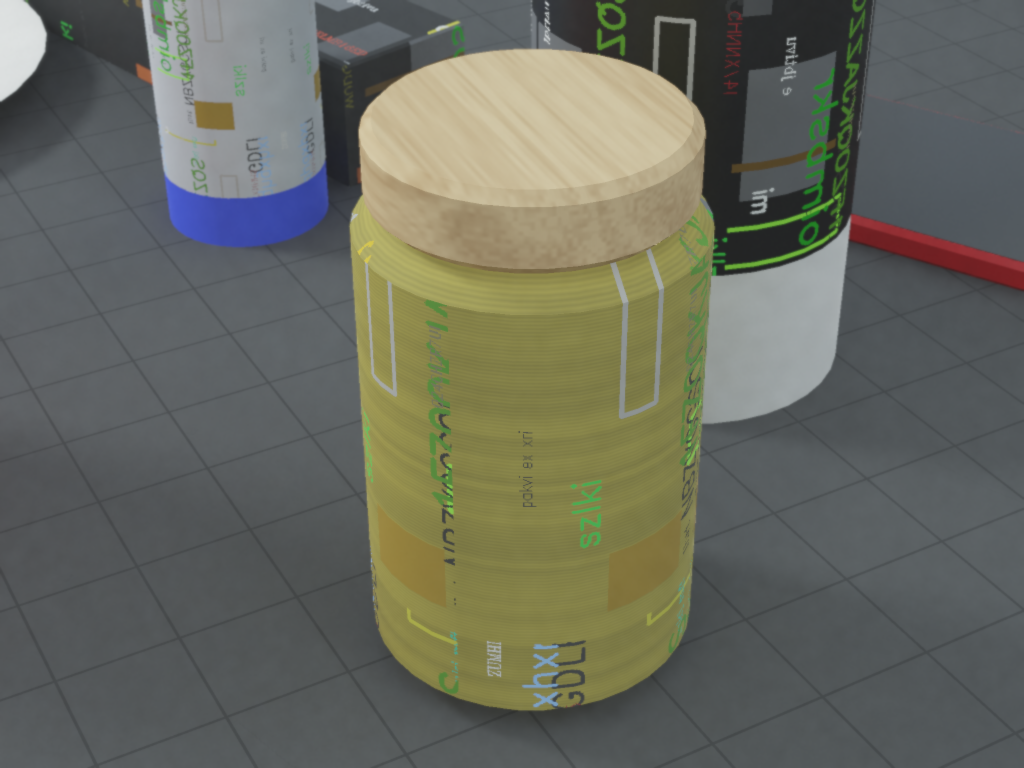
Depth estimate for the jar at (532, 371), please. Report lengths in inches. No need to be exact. 11 in
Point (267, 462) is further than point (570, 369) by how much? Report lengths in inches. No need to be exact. 5 in
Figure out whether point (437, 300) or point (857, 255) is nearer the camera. point (437, 300)
